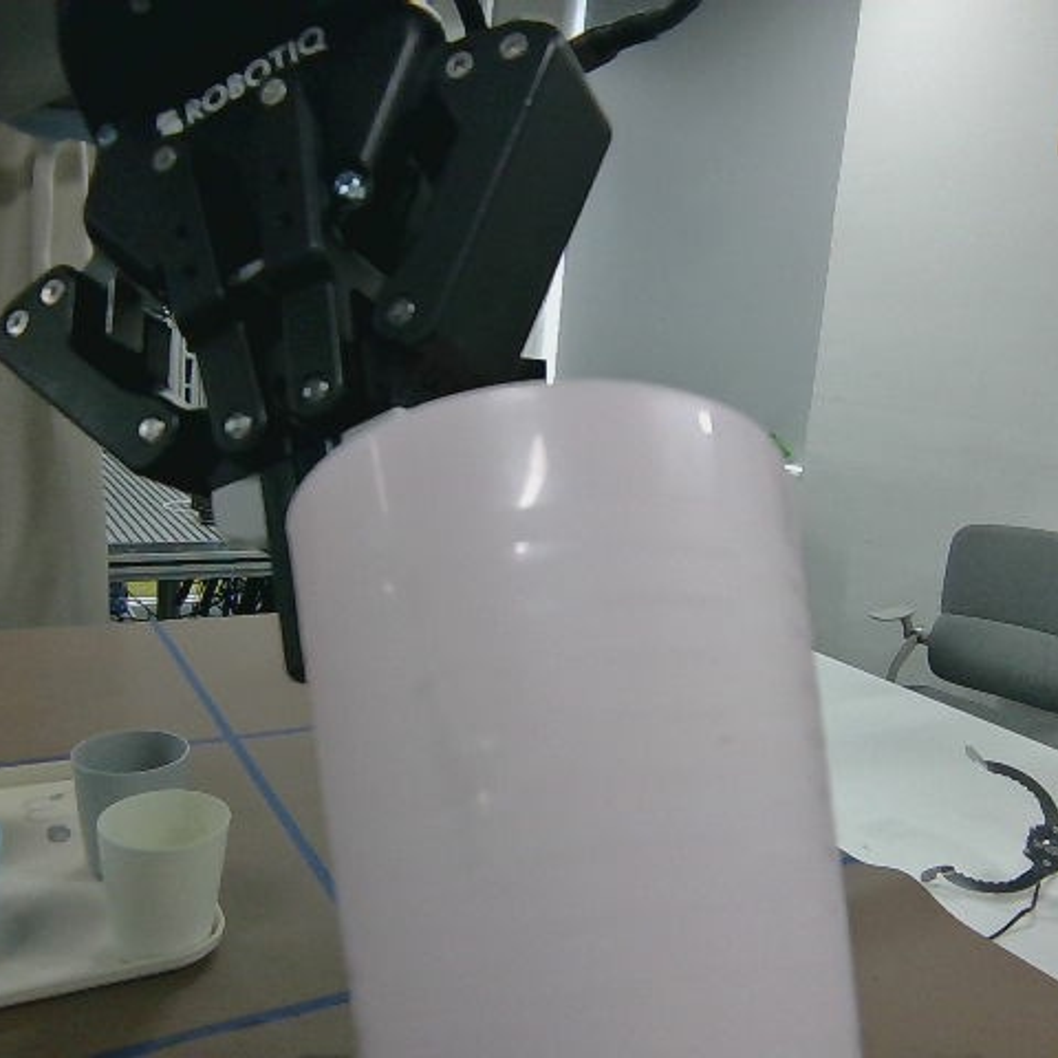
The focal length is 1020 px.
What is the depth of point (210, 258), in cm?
17.5
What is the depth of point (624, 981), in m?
0.102
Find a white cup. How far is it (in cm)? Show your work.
Location: (162, 838)
Edge pixels: (159, 790), (180, 951)
Apparent size = √((180 − 159)² + (951 − 790)²) = 162 px
Actual size ≈ 9.9 cm
Depth = focal length × actual size / apparent size = 1020 × 9.9 / 162 = 62.3 cm
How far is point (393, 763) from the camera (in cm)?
11.1
